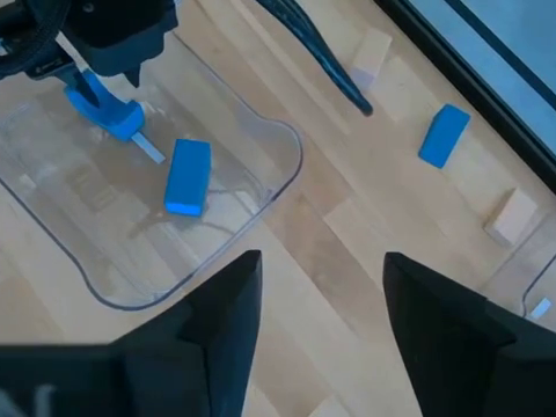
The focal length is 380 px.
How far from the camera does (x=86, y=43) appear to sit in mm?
210

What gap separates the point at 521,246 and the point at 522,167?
9.9 cm

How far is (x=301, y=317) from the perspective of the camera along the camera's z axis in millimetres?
348

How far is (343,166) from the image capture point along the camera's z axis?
1.311 feet

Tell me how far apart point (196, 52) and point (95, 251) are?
0.772 feet

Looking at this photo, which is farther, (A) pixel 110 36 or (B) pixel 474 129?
(B) pixel 474 129

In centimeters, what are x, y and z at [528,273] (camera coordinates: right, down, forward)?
(27.5, 7.2, 39.7)

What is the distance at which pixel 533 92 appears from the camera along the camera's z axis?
1508mm

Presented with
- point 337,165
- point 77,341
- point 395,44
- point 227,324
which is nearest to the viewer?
point 227,324

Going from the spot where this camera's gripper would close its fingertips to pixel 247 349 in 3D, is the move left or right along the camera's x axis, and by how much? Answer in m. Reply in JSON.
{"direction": "left", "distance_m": 0.022}

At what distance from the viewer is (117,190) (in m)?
0.356

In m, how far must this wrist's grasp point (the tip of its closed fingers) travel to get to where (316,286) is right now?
0.257

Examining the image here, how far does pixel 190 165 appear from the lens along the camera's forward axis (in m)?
0.341

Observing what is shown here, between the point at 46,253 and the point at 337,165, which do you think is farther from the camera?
the point at 337,165

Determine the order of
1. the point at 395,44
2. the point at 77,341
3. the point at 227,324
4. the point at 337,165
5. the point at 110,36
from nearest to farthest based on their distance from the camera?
the point at 227,324 → the point at 110,36 → the point at 77,341 → the point at 337,165 → the point at 395,44

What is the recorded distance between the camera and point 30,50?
232mm

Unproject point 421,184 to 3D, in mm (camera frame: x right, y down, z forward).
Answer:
(159, -26, 407)

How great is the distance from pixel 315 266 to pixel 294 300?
1.50 inches

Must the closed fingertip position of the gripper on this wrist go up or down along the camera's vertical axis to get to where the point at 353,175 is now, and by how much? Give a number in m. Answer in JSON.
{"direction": "up", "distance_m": 0.054}

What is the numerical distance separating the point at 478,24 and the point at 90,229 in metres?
1.803

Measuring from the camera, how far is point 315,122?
16.14 inches

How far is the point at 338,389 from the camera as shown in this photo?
335 mm

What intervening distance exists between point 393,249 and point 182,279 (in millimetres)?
210

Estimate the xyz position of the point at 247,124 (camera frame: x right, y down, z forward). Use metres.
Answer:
(-0.032, -0.089, 0.397)

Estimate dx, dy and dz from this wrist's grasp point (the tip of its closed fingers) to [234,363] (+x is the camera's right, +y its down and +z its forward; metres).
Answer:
(-0.024, 0.014, -0.031)

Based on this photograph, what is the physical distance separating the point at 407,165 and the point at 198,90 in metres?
0.241
